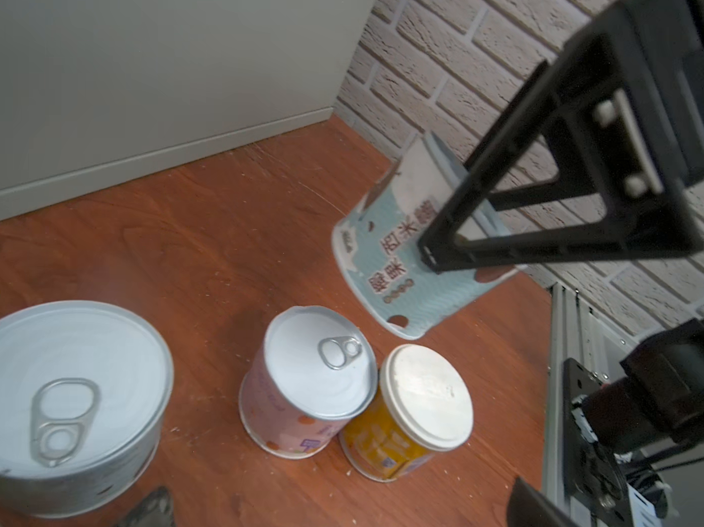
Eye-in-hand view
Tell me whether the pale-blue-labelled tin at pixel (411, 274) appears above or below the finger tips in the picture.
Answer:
The pale-blue-labelled tin at pixel (411, 274) appears above the finger tips in the picture.
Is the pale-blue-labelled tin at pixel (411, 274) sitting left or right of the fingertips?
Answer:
The answer is right.
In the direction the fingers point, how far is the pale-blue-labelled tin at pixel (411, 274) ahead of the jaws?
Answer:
Approx. 76 mm.
